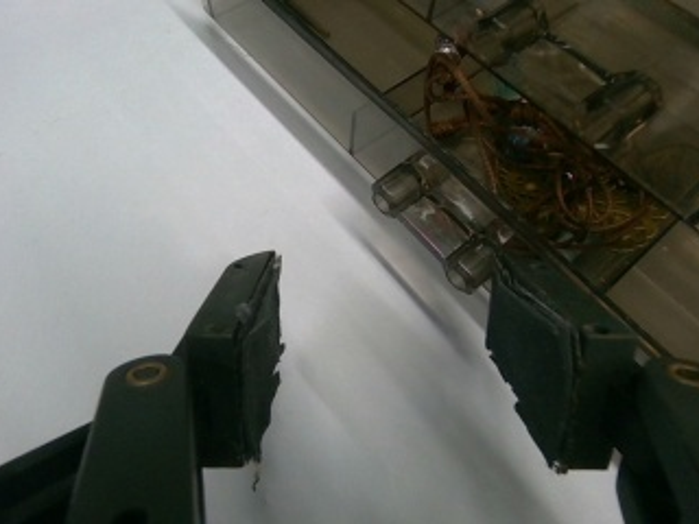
Q1. What's the as-the-crow-flies distance from the box at pixel (x=579, y=140) to the point at (x=326, y=311)? In centimetres, please. A rough figure will do.
A1. 7cm.

Q2. What's the as-the-crow-flies distance from the point at (x=228, y=182) to the point at (x=149, y=263)? In centimetres, please. A rough figure will do.
A2. 3cm.

Q3. What's the as-the-crow-flies distance from the point at (x=5, y=487) to the point at (x=16, y=396)? In centimetres, please. A rough figure will do.
A3. 7cm.

Q4. What's the as-the-crow-flies distance from the point at (x=625, y=53) to the point at (x=381, y=236)? In centimetres, please. A rough figure will do.
A4. 7cm.

Q5. Estimate how far from the lens the box at pixel (x=579, y=140) is. In centimetres, please. A rough figure will do.
A5. 9cm.

Q6. Is the point at (x=16, y=396) or the point at (x=5, y=487) the nearer one?
A6. The point at (x=5, y=487).

